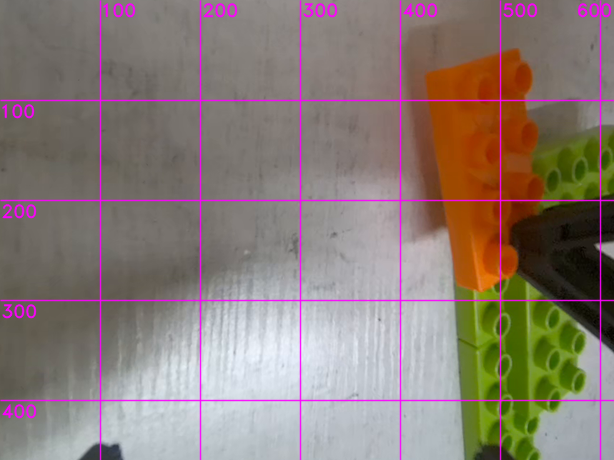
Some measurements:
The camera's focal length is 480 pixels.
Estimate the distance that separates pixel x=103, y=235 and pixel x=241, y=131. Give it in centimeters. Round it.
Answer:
4 centimeters
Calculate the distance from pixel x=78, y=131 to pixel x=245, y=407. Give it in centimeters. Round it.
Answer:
8 centimeters
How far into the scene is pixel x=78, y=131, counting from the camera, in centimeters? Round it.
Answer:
10 centimeters
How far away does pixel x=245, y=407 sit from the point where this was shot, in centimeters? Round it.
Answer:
14 centimeters
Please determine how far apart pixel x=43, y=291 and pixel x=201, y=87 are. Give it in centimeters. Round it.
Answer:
6 centimeters
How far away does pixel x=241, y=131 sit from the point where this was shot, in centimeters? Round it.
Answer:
12 centimeters
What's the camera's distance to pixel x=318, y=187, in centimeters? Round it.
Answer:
14 centimeters
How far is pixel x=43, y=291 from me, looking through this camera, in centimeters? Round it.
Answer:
11 centimeters
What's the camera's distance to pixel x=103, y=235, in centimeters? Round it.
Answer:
11 centimeters
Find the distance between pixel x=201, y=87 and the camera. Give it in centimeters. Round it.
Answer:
12 centimeters
